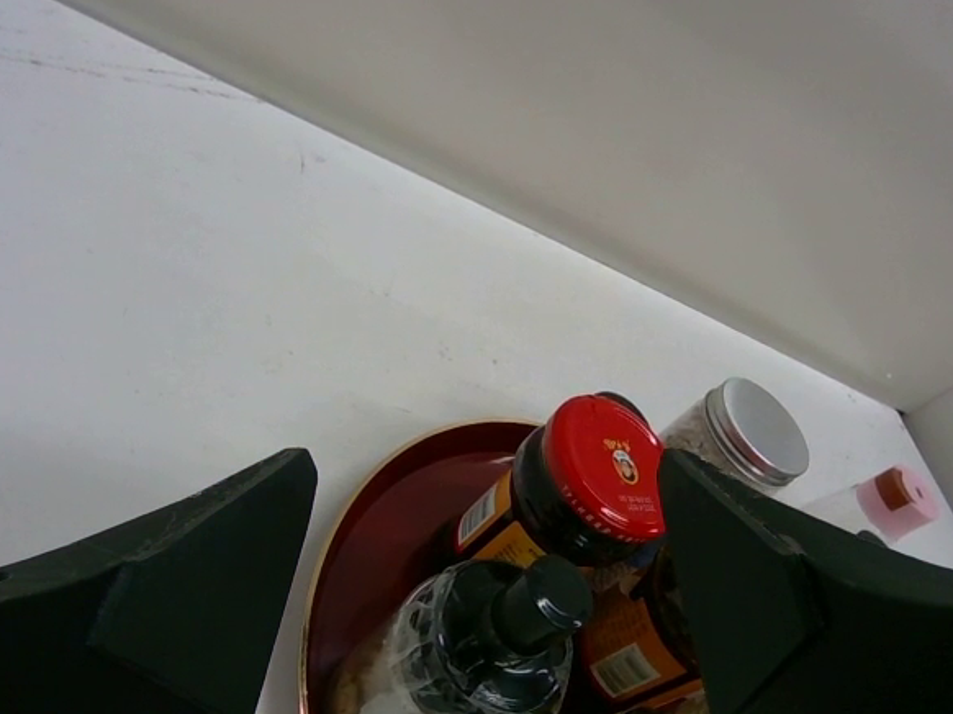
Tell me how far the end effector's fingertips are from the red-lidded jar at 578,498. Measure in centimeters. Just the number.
9.8
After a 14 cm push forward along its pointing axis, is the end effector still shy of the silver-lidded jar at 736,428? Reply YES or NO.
NO
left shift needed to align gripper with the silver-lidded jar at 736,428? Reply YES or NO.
NO
